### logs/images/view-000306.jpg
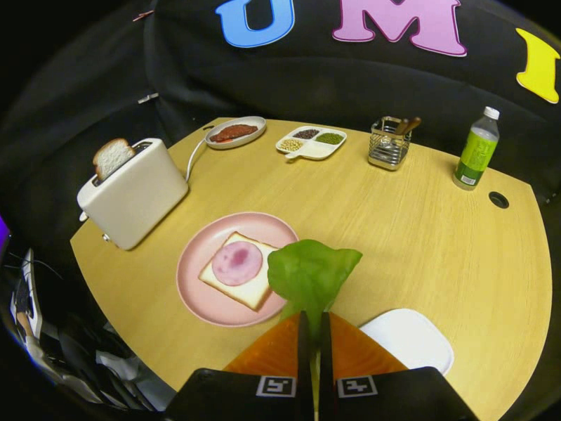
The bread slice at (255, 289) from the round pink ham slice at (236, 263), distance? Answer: 5.2 centimetres.
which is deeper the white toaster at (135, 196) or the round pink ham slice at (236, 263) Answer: The white toaster.
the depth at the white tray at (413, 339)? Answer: 20.4 centimetres.
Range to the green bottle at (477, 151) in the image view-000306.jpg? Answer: 30.5 centimetres.
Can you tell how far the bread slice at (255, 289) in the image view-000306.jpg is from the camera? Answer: 28.6 centimetres.
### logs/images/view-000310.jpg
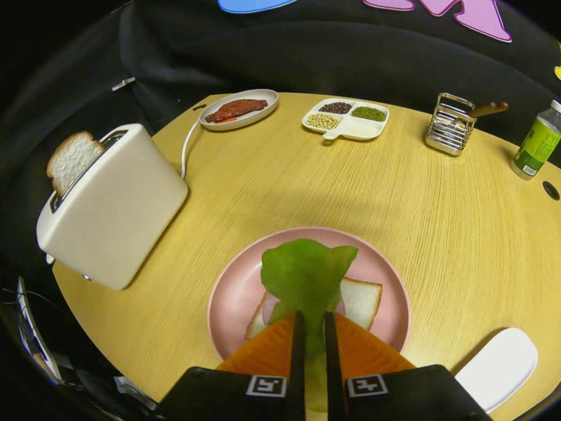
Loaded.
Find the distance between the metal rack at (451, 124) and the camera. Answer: 28.3 centimetres.
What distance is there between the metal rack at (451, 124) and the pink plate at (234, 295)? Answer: 43.7 centimetres.
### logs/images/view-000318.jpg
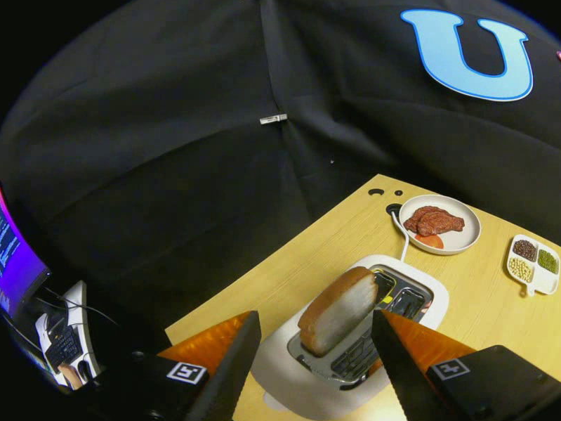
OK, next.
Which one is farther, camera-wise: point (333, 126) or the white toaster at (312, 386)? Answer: Point (333, 126).
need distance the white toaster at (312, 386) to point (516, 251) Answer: 51.3 centimetres.
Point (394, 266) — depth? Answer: 21.6 centimetres.
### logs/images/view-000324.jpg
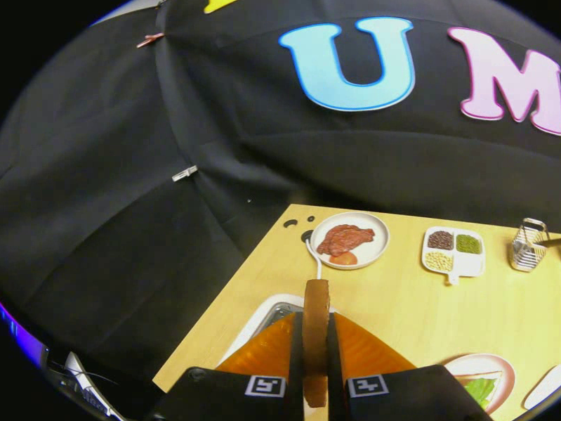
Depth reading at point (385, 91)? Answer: 44.4 centimetres.
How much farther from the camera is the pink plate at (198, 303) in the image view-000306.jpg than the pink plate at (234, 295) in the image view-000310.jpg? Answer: 5.9 centimetres.
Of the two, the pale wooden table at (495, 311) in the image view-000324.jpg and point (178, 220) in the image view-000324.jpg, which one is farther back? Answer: Point (178, 220) in the image view-000324.jpg.
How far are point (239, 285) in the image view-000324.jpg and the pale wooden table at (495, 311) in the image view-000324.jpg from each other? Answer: 59.3 centimetres.
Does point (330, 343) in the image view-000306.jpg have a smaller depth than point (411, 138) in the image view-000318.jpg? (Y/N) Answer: Y.
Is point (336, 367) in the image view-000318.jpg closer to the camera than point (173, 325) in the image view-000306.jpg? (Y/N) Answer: Y.
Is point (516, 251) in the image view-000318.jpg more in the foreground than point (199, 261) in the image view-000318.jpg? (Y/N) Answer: Y.
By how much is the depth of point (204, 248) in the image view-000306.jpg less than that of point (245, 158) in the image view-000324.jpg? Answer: 43.0 centimetres.
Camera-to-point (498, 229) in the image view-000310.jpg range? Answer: 21.3 centimetres.
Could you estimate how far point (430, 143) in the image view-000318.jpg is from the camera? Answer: 51.1 centimetres.
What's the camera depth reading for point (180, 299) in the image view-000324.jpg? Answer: 78.8 centimetres.
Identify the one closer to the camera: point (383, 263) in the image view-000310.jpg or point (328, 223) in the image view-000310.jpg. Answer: Point (383, 263) in the image view-000310.jpg.
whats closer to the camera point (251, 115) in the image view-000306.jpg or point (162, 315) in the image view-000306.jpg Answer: Point (162, 315) in the image view-000306.jpg.
